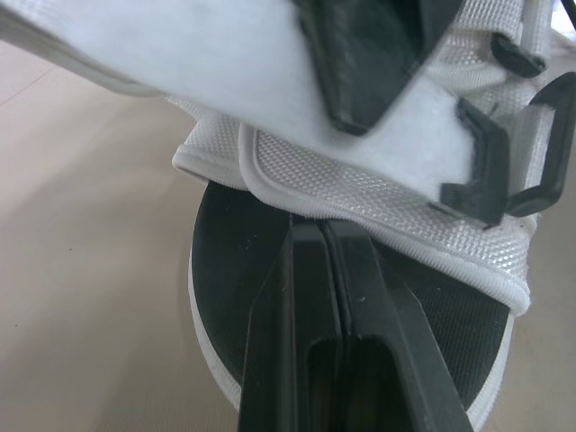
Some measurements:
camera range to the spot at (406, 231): 0.08 m
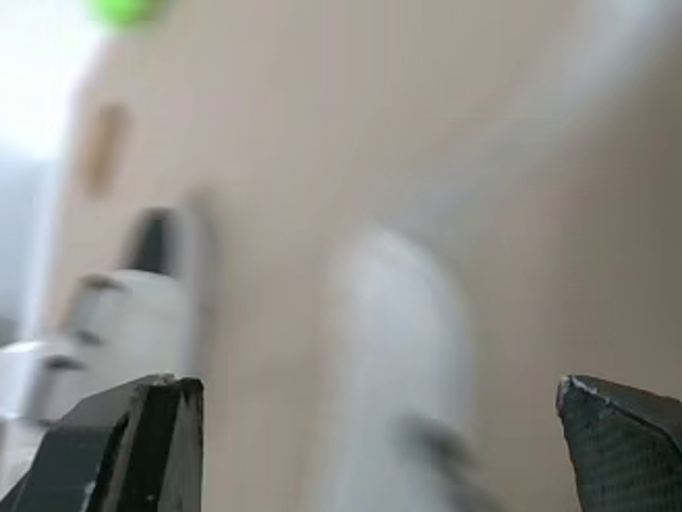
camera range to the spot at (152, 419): 0.08 m
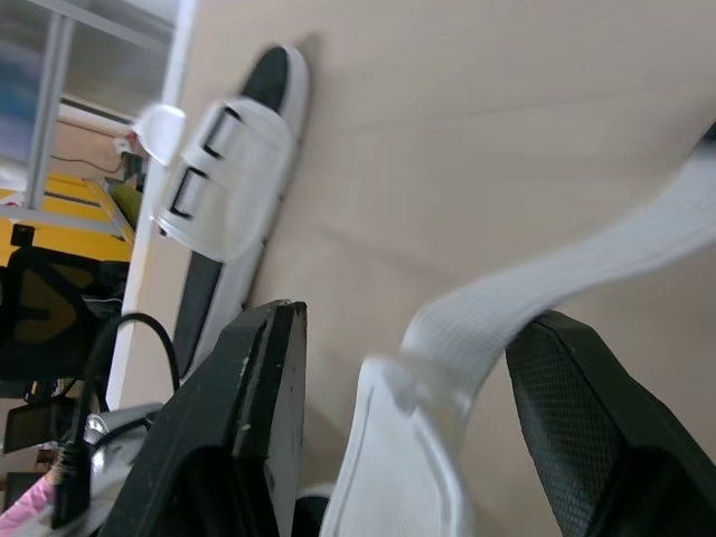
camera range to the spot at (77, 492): 0.18 m
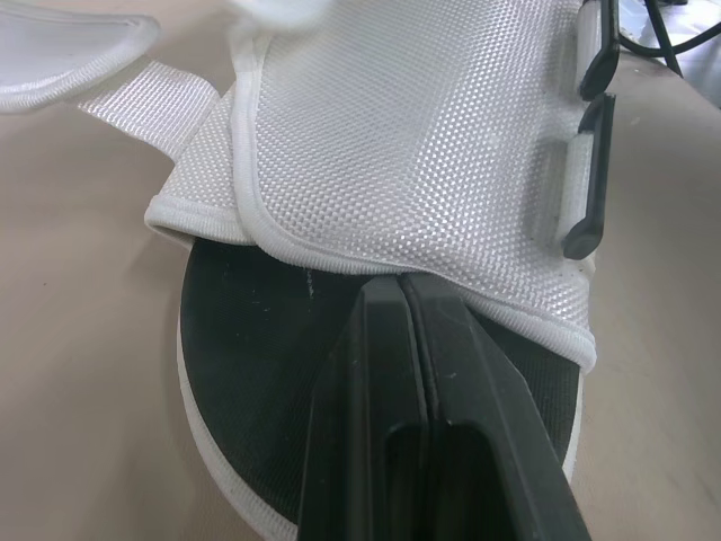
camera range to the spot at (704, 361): 0.10 m
